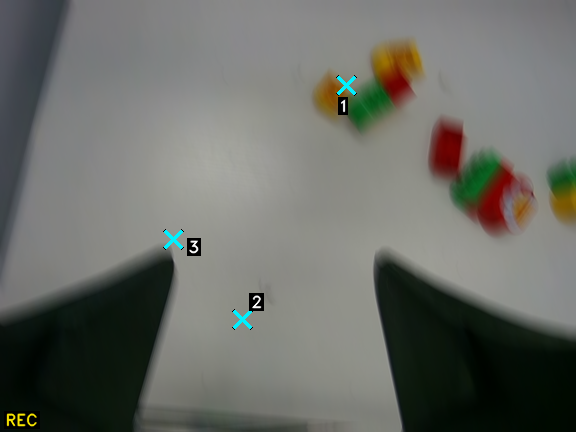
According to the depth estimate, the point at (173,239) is 39.5 centimetres from the camera.
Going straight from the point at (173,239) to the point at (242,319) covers 11.9 centimetres.
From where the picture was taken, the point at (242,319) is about 39.1 centimetres away.
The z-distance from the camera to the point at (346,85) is 44.4 centimetres.
